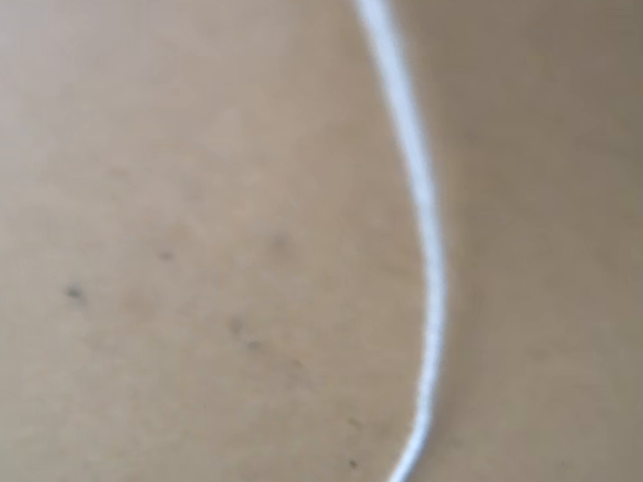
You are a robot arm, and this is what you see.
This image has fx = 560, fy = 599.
Q: depth of the spot at pixel (x=171, y=464)
Reply in plain English.
A: Approximately 0.074 m.
Q: Pick the nearer of the spot at pixel (x=162, y=111) and the spot at pixel (x=207, y=423). Reply in plain English.
A: The spot at pixel (x=162, y=111) is closest.
Q: What is the Euclidean distance between the spot at pixel (x=21, y=444) and the spot at pixel (x=498, y=366)? Reply in plain English.
A: I'd say 0.064 m.
